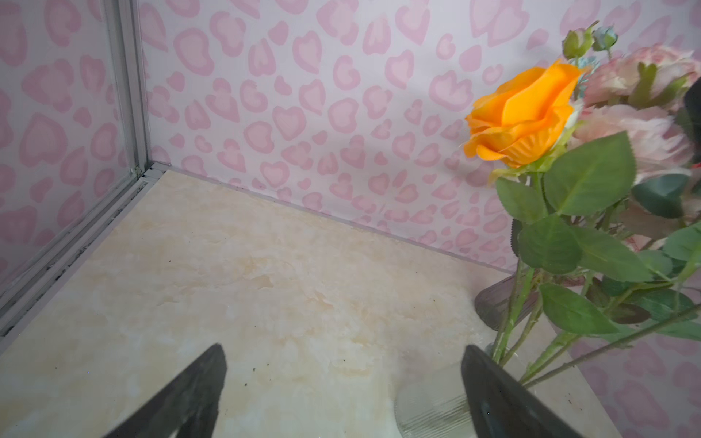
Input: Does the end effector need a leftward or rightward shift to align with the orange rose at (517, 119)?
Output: For the orange rose at (517, 119), it's right.
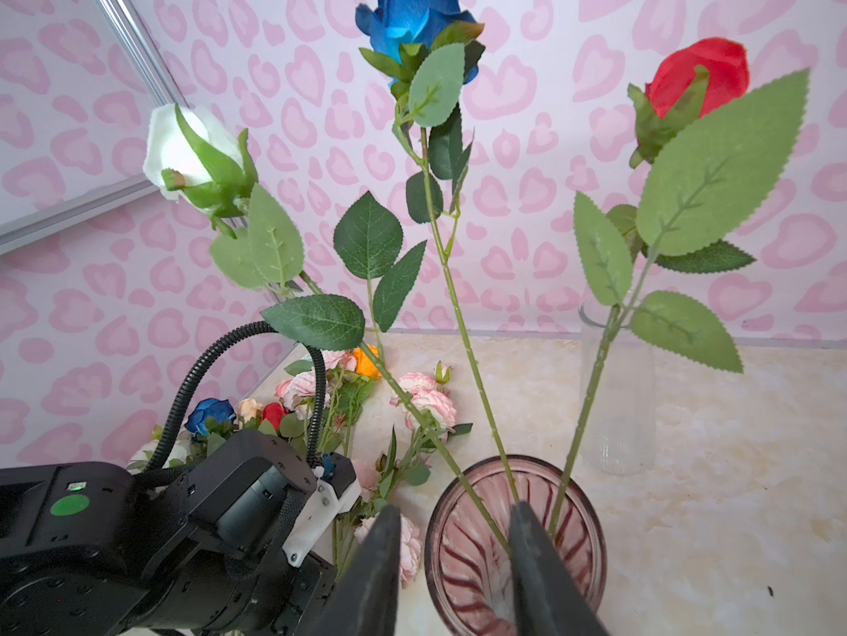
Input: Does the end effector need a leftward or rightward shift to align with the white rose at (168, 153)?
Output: For the white rose at (168, 153), it's left.
